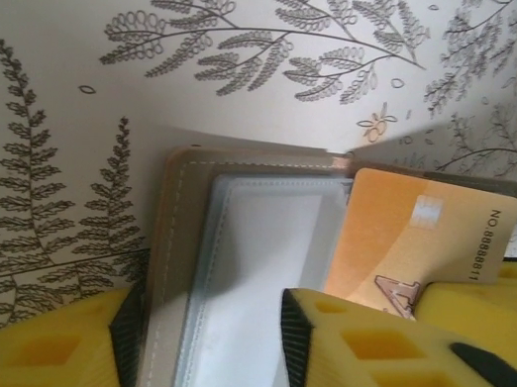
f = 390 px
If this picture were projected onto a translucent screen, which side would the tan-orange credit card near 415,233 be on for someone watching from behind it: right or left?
left
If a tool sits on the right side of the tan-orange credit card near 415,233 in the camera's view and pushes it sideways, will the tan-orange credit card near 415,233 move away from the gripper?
no
